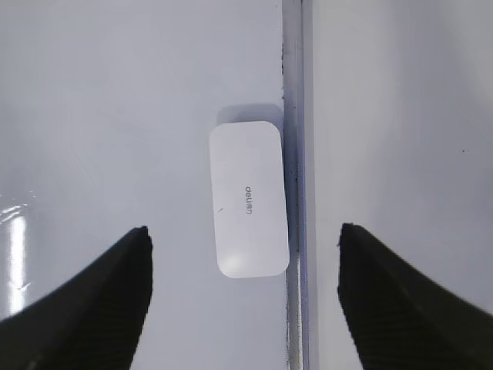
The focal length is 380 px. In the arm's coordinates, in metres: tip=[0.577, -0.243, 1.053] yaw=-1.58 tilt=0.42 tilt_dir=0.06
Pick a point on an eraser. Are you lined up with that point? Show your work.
Eraser: at (249, 200)
Going straight down, the gripper lands at: (247, 198)
Error right in the image ≈ 0.002 m
Error up in the image ≈ -0.002 m
Image right, in the arm's axes = (cos(yaw), sin(yaw)) = (cos(-1.58), sin(-1.58)) = (-0.009, -1.000)
Image up, in the arm's axes = (-sin(yaw), cos(yaw)) = (1.000, -0.009)
Move = error right * image right + error up * image up = 0.002 * (-0.009, -1.000) + (-0.002) * (1.000, -0.009) = (-0.002, -0.002) m
New position = tip + move = (0.577, -0.243) + (-0.002, -0.002) = (0.575, -0.245) m
Distance to move = sqrt((-0.002)^2 + (-0.002)^2) = 0.003 m
Lined up (within 0.02 m)? 0.003 < 0.02, so yes
